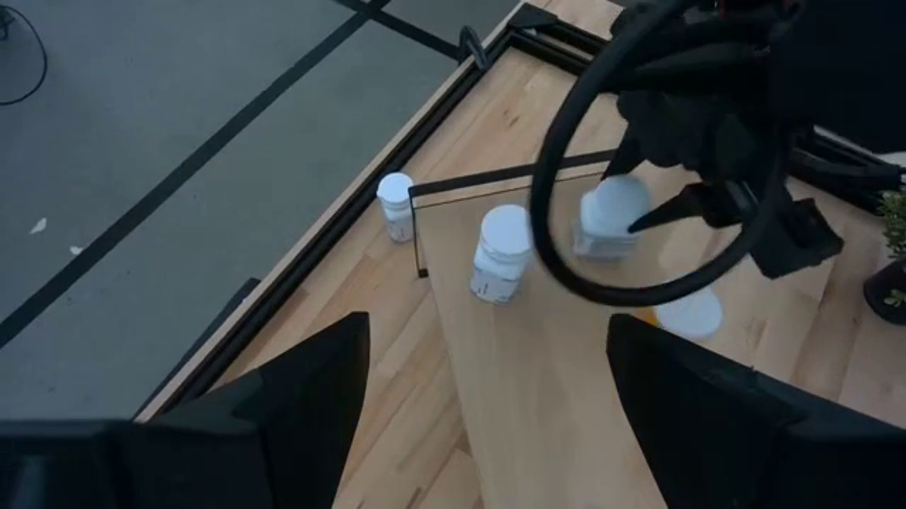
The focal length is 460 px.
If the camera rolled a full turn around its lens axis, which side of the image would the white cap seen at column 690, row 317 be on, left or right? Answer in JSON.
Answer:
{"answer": "right"}
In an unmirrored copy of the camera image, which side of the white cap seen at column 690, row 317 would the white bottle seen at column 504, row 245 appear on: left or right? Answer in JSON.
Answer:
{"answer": "left"}
